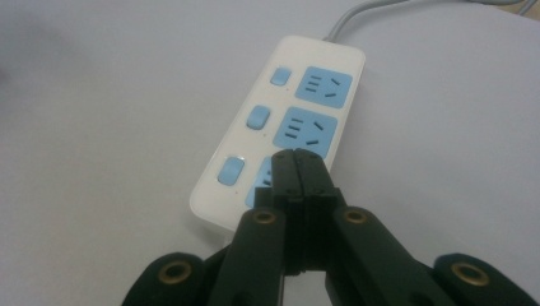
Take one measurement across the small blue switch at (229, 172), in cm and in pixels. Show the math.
Actual span ≈ 1.9 cm
Opposite edges: (224, 184), (237, 157)
Apparent span = √((237 − 224)² + (184 − 157)²) = 30 px
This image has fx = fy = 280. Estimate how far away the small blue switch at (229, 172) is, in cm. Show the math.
Depth = focal length × actual span / apparent span = 280 × 1.9 / 30 = 17.7 cm
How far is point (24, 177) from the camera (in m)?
0.20
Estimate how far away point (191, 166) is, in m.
0.20
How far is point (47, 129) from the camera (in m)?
0.23
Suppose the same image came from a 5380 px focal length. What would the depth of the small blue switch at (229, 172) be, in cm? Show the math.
Depth = focal length × actual span / apparent span = 5380 × 1.9 / 30 = 340.7 cm
